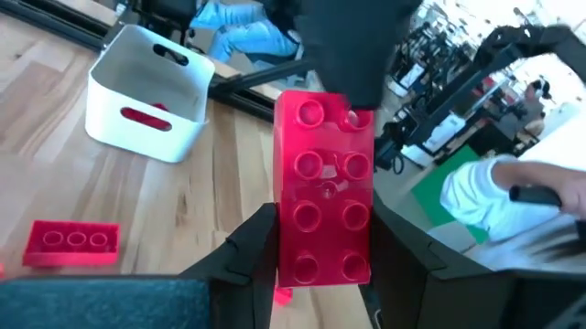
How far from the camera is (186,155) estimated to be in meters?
0.429

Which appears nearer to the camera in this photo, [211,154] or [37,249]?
[37,249]

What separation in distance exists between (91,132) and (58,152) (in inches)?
1.72

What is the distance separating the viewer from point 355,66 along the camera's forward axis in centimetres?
9.8

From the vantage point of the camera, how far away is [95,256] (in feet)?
0.830

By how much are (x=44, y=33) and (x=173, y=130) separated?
0.953 ft

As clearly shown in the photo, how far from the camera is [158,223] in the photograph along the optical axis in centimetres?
33.1

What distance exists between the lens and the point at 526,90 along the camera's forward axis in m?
2.784

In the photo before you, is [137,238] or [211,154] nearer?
[137,238]

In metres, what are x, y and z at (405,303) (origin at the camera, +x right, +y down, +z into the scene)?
(0.026, 0.032, 0.070)

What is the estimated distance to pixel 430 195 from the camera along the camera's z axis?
2703mm

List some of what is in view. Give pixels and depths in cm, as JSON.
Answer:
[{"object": "red studded block", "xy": [322, 191], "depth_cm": 9.6}]

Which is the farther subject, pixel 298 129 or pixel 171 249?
pixel 171 249

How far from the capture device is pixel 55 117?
1.151ft

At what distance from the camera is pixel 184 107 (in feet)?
1.621

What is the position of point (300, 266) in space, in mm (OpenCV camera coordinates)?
(2, 31, 94)

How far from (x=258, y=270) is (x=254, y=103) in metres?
0.580

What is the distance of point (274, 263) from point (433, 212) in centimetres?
286.7
